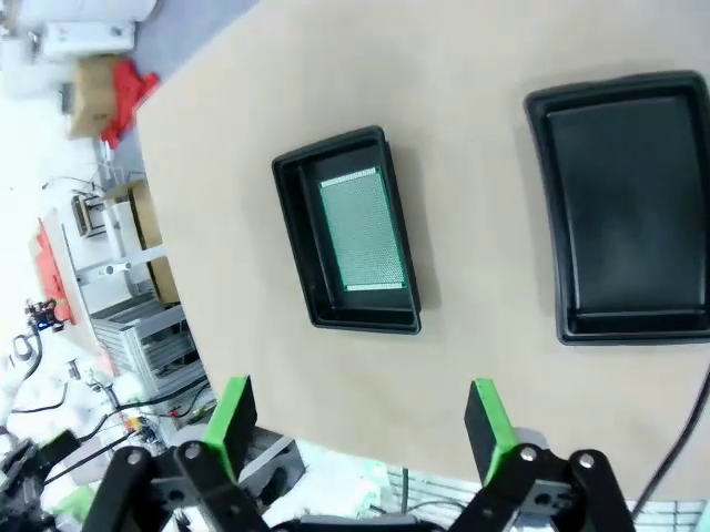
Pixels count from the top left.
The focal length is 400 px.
Question: Please tell me the depth of point 110,295 as seen from the camera. Round it.
Answer: 248 centimetres.

Question: Which is closer to the camera if you compare point 608,72 and point 525,334?
Answer: Point 608,72.

Question: What's the distance between point 608,72 and point 172,388? Round it.
Answer: 178 centimetres.

Question: Can you tell how far point 514,203 is from the camera? Round it.
Answer: 30 centimetres.

Question: What is the Euclidean distance between point 110,295 and point 93,140? Round it.
Answer: 126 centimetres.

